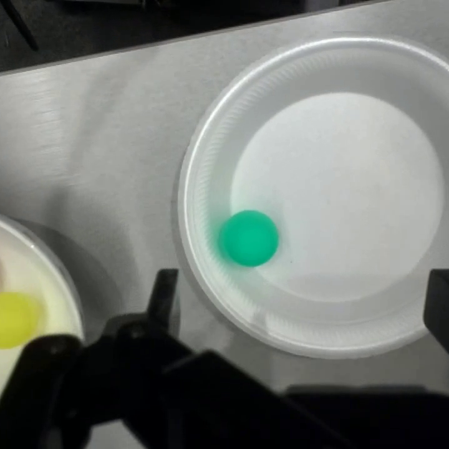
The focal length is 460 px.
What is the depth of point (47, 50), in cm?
106.4
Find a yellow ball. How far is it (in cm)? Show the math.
Position in the image: (9, 310)
Opposite edges: (7, 292), (7, 348)
Size in pixels = 348 - 292 = 56 px
Actual size ≈ 3.8 cm
Depth = focal length * actual size / size in pixels = 460 * 3.8 / 56 = 31.2 cm
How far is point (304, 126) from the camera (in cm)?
32.4
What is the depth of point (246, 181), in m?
0.333
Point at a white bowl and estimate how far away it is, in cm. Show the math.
Position in the image: (347, 142)
Opposite edges: (344, 37), (344, 357)
Size in pixels = 357 - 37 = 320 px
Actual size ≈ 22.0 cm
Depth = focal length * actual size / size in pixels = 460 * 22.0 / 320 = 31.6 cm
